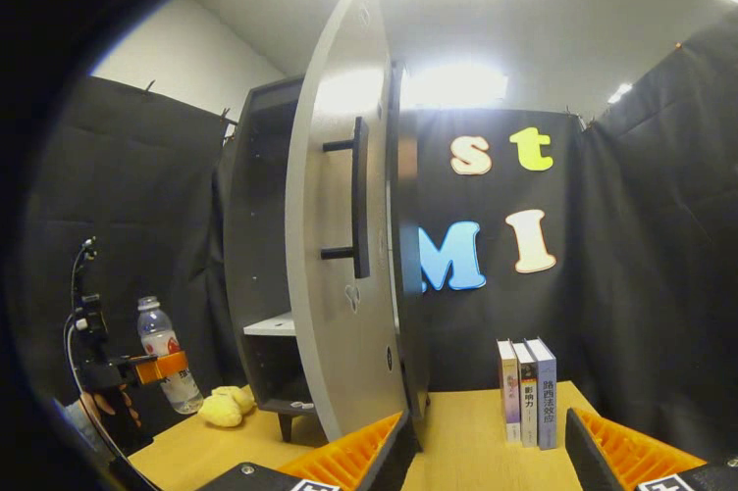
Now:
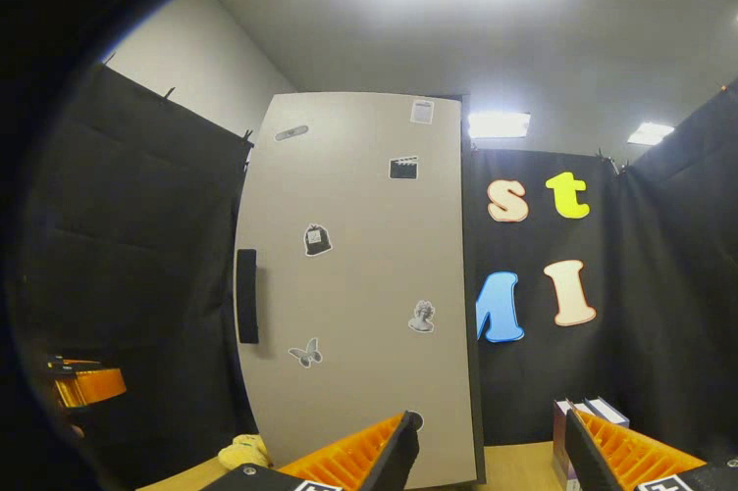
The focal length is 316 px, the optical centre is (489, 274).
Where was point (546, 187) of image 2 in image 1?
[509, 142]
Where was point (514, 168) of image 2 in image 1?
[479, 124]
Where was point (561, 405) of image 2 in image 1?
[503, 345]
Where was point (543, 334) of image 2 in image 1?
[504, 281]
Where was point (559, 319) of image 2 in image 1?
[520, 266]
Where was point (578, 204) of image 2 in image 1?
[542, 157]
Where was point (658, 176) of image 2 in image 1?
[618, 130]
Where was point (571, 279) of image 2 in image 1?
[532, 228]
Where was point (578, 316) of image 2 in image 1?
[538, 263]
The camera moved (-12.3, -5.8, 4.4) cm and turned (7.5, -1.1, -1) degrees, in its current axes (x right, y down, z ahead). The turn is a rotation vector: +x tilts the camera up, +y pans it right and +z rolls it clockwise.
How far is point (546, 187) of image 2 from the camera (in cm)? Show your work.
Match in image 1: (509, 142)
Lens distortion: too large to triangulate
Depth by eye ≈ 130.1 cm
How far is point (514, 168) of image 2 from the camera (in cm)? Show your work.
Match in image 1: (479, 124)
Lens distortion: too large to triangulate
Depth by eye ≈ 131.1 cm
